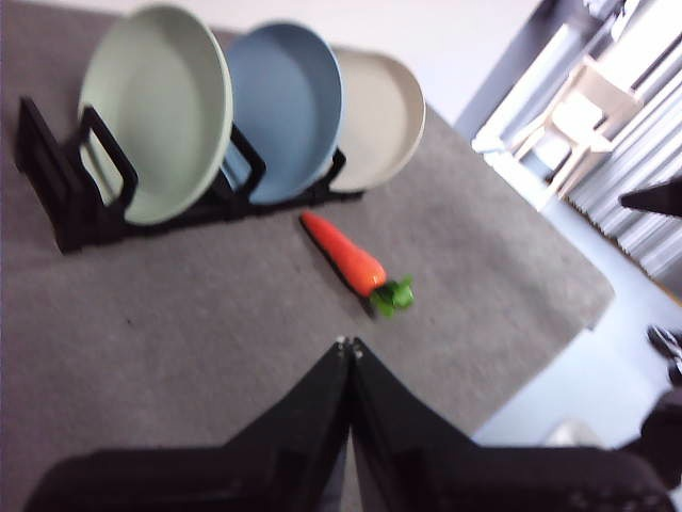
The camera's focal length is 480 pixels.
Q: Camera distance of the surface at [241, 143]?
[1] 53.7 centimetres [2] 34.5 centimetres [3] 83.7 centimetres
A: [1] 53.7 centimetres
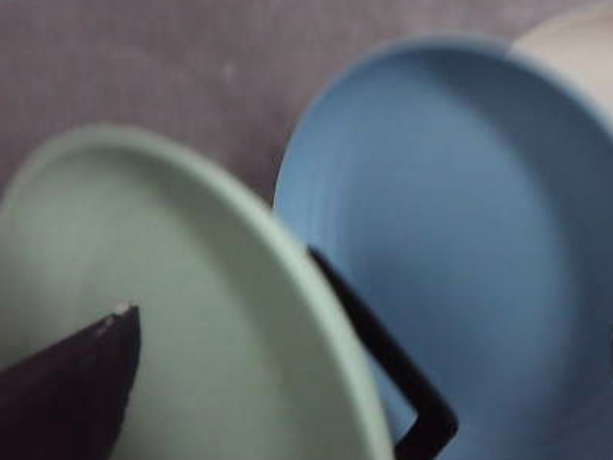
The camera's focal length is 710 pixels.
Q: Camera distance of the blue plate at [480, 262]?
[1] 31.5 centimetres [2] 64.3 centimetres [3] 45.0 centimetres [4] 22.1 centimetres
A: [1] 31.5 centimetres
